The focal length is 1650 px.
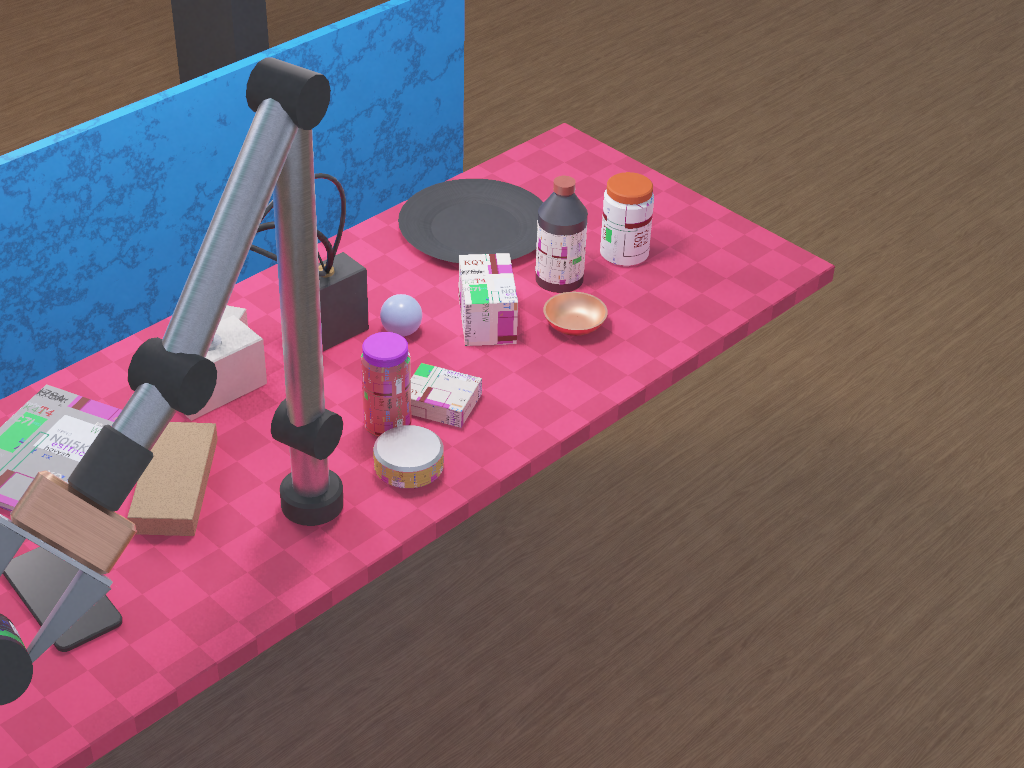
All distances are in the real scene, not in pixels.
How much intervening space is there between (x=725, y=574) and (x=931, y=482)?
0.526m

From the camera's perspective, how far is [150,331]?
2.222 m

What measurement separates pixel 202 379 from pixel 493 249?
35.31 inches

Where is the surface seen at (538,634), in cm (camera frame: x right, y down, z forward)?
(4.9, 46.0, 303.5)

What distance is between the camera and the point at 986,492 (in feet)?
11.040

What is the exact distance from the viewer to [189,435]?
6.623ft

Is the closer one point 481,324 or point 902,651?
point 481,324

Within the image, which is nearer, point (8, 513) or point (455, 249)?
point (8, 513)

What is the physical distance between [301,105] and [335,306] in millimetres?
597

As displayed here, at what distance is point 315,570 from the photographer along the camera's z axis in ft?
6.189

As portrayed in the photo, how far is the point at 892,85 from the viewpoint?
15.324ft

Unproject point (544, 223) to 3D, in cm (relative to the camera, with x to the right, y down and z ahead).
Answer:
(4.4, -21.9, 225.5)

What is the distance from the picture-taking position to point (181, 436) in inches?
79.40

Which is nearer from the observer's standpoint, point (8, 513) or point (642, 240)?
point (8, 513)

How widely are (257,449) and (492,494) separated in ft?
0.975

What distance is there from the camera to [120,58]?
4.676 m

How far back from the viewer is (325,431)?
6.122 feet
